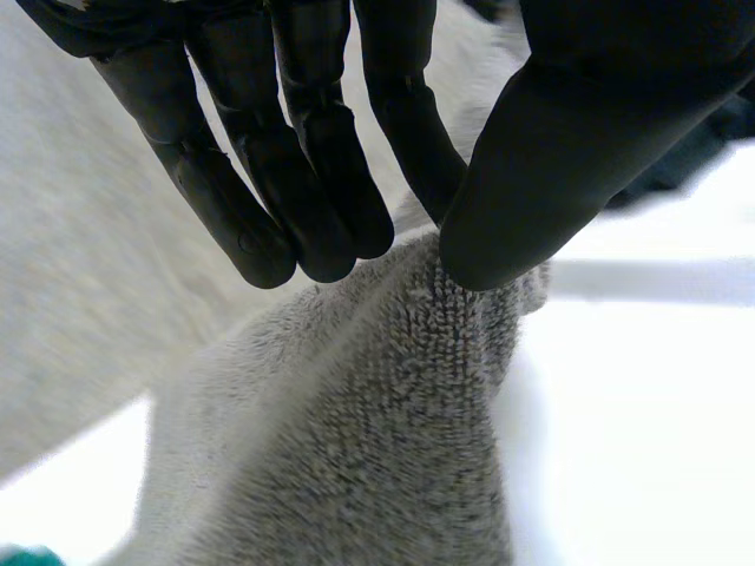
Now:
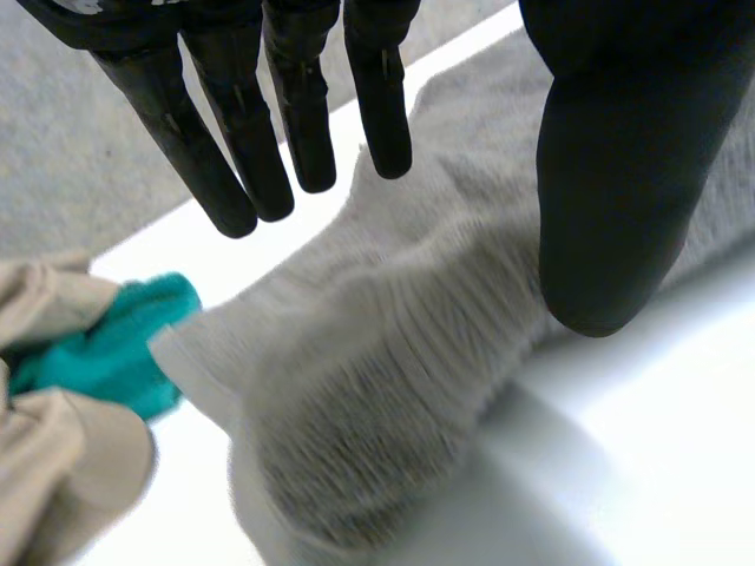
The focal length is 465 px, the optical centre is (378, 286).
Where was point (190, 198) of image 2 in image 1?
[114, 414]
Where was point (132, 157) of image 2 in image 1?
[59, 379]
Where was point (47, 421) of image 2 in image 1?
out of view
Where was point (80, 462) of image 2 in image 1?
out of view
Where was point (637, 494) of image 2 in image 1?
out of view
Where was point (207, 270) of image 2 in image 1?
[86, 538]
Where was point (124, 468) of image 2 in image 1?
out of view
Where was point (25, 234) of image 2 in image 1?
out of view
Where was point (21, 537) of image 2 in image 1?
out of view
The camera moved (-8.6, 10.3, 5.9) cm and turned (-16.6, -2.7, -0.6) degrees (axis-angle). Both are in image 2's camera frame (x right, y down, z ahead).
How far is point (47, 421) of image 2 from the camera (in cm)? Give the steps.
In image 1: out of view, so can't triangulate
Depth by eye ≈ 20.8 cm
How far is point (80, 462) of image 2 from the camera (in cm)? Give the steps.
In image 1: out of view, so can't triangulate
Depth by eye ≈ 18.6 cm
